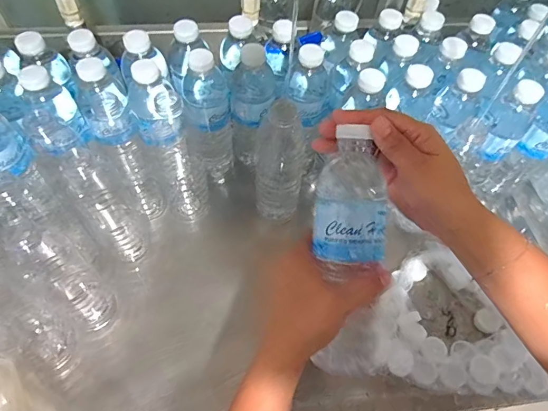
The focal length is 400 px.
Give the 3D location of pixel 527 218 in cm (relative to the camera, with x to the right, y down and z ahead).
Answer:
(40.0, 2.1, 62.8)

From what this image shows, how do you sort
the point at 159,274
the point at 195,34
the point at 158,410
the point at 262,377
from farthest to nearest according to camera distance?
the point at 159,274
the point at 195,34
the point at 158,410
the point at 262,377

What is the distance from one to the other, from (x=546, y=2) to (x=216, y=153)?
2.002 feet

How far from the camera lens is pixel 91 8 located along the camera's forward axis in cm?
73.1

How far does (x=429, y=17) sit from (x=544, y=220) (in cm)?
35.1

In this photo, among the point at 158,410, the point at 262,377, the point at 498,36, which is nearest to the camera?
the point at 262,377

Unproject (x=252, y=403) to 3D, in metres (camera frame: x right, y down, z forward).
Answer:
(-0.016, 0.152, 0.304)

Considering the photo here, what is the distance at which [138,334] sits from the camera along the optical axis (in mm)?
537

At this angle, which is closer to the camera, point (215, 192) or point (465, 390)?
point (465, 390)

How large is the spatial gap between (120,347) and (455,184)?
44.4cm

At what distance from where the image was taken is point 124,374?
49.9 centimetres

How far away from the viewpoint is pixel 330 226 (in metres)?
0.33

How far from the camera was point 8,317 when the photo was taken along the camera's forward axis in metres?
0.45

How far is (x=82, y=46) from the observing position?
1.612 feet

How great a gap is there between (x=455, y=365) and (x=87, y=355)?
452 mm

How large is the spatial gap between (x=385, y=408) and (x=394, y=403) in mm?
14

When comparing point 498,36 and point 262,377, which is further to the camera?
point 498,36

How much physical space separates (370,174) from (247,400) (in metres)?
0.21

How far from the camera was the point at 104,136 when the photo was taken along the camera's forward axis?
0.52 m

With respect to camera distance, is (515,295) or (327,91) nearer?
(515,295)

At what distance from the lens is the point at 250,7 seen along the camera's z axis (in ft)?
1.86

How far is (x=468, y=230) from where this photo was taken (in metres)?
0.32

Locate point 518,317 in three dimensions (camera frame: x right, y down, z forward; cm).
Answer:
(20.4, 9.4, 33.2)
